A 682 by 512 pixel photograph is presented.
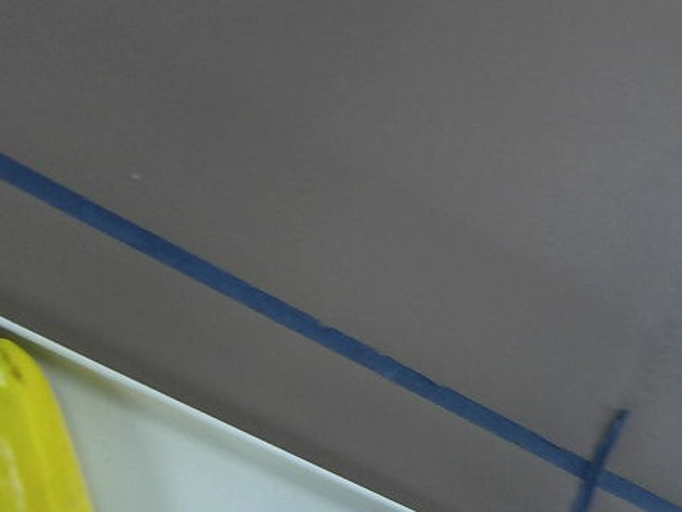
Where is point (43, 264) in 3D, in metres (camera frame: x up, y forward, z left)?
(-0.004, 0.302, 0.127)

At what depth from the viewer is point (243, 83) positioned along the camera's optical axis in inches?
13.11

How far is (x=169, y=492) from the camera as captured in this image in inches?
11.77

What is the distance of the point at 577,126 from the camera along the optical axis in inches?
14.72

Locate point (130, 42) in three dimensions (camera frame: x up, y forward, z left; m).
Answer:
(0.098, 0.323, 0.096)

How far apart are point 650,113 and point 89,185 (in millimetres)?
301

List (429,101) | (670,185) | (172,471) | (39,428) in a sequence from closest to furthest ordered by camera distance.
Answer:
1. (39,428)
2. (172,471)
3. (429,101)
4. (670,185)

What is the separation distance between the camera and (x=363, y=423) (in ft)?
1.062

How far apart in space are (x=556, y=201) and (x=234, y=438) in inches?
8.08

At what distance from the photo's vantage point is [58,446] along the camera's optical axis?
27.0 centimetres

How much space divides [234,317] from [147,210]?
62mm

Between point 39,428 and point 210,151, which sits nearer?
point 39,428

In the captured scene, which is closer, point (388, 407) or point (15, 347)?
point (15, 347)

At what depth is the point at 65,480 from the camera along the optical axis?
0.267 meters

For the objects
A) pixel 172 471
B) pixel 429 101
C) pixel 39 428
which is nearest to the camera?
pixel 39 428

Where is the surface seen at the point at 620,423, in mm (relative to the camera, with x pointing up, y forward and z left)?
(-89, 356, -148)

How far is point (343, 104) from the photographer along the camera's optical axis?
343 millimetres

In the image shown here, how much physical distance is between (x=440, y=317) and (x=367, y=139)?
95 millimetres

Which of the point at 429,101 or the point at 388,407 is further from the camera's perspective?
the point at 429,101

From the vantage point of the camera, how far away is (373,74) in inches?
13.76

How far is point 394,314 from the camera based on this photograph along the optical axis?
1.099 ft

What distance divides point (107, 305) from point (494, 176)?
200mm

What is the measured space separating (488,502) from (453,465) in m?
0.026
